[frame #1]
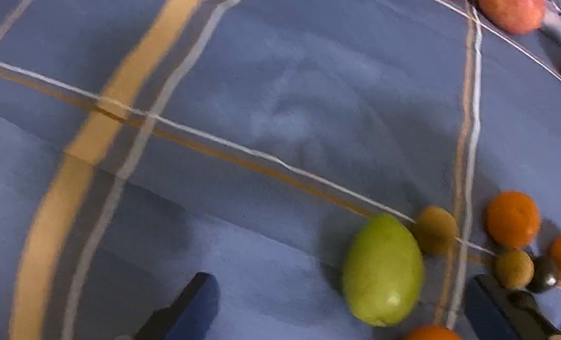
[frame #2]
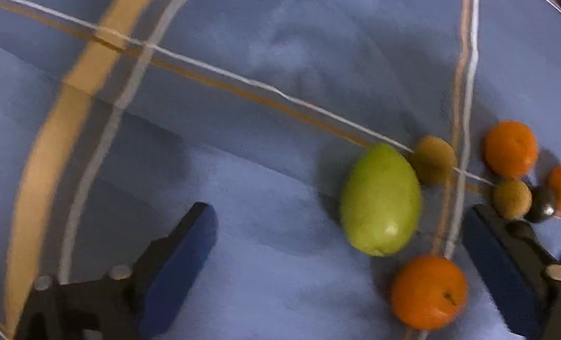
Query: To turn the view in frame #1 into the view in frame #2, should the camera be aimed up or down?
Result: down
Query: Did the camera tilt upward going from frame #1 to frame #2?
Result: no
